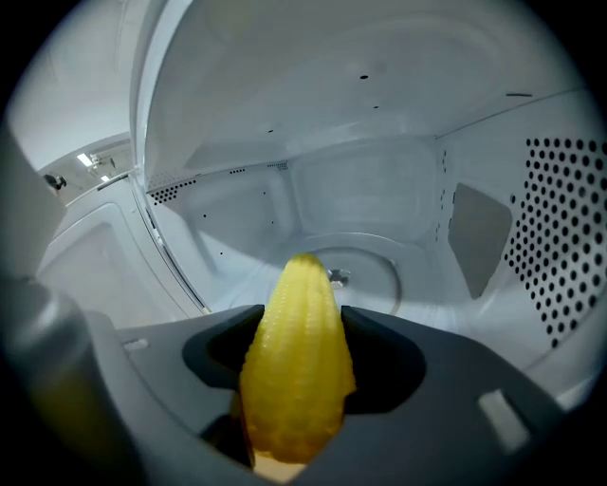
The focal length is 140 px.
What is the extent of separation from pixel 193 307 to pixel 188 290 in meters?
0.03

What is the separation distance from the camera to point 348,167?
240 millimetres

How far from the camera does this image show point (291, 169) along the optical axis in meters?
0.29

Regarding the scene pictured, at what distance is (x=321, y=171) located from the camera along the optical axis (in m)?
0.27

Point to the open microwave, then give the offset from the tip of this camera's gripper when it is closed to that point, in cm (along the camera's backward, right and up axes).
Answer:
(379, 172), offset (-11.0, 13.7, 17.0)

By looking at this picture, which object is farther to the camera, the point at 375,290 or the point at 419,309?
the point at 375,290

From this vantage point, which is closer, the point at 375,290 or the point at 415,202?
the point at 375,290

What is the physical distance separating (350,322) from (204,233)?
0.21 m

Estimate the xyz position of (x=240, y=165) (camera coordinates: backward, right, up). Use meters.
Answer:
(-0.198, -0.099, 0.116)

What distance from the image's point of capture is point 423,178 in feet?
0.59

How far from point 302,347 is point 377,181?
26.2 centimetres

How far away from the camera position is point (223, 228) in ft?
0.70

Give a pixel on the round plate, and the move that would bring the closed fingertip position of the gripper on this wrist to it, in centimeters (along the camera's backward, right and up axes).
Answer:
[384,261], offset (-9.7, 13.2, 2.0)

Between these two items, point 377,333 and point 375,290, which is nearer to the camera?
point 377,333

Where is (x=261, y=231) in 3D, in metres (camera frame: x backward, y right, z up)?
(-0.276, -0.085, 0.018)

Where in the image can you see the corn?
(299, 390)

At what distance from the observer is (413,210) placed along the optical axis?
8.26 inches

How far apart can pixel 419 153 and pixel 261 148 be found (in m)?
0.24

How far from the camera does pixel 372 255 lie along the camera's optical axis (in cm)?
22.2

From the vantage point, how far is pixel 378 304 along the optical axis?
151 mm
